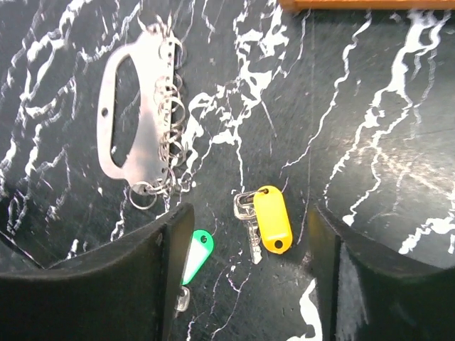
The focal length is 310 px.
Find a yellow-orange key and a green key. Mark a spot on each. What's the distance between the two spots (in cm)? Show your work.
Yellow-orange key: at (268, 200), depth ≈ 21.9 cm
Green key: at (203, 243), depth ≈ 24.0 cm
Difference in the image plane ≈ 6.1 cm
Depth difference = 24.0 − 21.9 = 2.1 cm
Straight-line distance = √(difference in the image plane² + depth difference²) = √(6.1² + 2.1²) = 6.5 cm
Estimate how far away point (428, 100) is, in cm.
19.9
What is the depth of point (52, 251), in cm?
29.2
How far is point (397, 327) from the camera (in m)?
0.062
